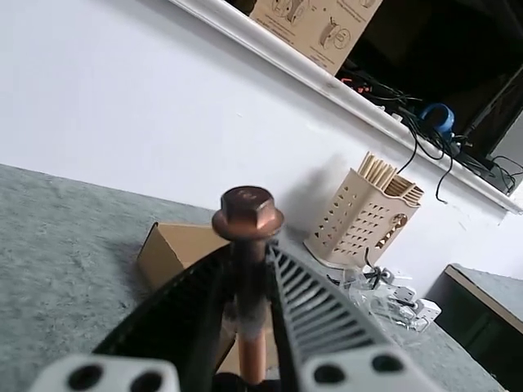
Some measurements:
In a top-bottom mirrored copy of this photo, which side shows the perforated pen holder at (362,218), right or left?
right

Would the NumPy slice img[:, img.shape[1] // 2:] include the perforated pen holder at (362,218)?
yes

